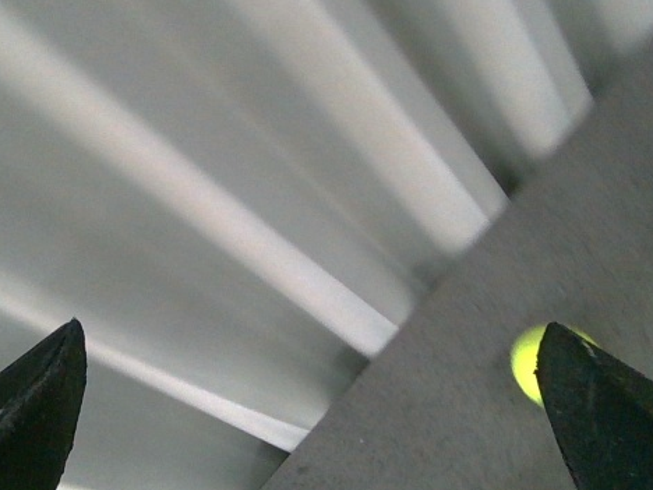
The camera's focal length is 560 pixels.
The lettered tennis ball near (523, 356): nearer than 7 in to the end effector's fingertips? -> No
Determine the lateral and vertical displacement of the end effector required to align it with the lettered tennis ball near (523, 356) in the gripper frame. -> 8.5 in to the right / 9.9 in down
